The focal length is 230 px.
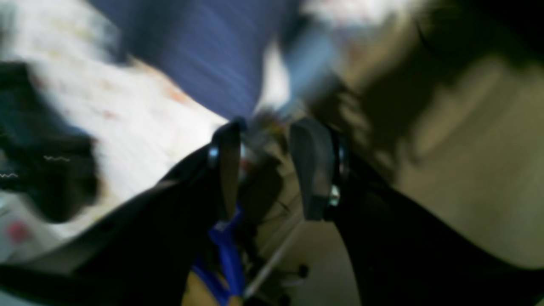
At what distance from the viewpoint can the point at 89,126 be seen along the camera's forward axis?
0.177 metres

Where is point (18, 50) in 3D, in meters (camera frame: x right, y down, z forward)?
(-0.195, -0.079, 0.170)

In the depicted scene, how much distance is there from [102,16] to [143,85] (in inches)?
1.58

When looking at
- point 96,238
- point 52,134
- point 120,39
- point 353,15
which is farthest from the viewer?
point 52,134

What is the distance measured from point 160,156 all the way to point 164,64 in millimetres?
64

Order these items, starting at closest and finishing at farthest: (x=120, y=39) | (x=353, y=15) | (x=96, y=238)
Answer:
(x=96, y=238) < (x=353, y=15) < (x=120, y=39)

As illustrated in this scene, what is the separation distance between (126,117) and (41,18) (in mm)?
80

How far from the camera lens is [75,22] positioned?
134mm

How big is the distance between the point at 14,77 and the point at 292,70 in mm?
217

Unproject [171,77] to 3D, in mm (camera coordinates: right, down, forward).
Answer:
(-57, -42, 125)

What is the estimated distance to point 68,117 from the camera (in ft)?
0.600

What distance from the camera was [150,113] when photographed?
0.144 meters

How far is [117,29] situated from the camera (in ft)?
0.409

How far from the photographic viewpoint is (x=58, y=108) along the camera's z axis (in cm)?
18.3

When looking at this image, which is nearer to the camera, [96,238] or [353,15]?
[96,238]

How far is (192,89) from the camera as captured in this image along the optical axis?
0.405 feet

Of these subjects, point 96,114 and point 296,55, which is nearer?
point 296,55

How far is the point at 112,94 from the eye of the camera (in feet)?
0.493

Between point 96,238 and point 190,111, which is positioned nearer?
point 96,238

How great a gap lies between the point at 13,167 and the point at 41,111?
0.047 meters

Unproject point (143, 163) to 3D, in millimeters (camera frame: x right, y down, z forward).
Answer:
(-98, 6, 170)

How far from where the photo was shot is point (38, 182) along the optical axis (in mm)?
168

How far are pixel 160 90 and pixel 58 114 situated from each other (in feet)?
0.407
